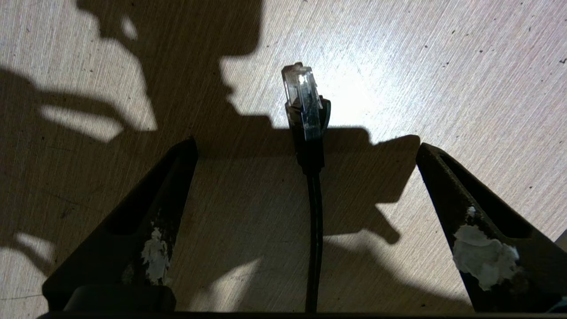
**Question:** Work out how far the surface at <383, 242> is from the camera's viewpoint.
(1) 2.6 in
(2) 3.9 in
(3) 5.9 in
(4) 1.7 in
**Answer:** (3)

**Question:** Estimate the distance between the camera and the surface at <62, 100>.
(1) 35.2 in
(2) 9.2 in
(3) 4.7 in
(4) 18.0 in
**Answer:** (3)

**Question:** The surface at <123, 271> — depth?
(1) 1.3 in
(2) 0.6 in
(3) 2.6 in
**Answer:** (3)

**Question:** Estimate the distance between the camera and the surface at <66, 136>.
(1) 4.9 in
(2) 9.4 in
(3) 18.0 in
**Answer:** (1)

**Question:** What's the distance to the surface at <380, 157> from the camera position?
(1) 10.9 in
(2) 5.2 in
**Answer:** (2)

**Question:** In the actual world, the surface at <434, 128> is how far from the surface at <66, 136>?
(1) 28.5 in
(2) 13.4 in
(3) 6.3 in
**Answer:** (3)

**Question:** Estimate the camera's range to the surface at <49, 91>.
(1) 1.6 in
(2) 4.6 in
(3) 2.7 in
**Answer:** (2)

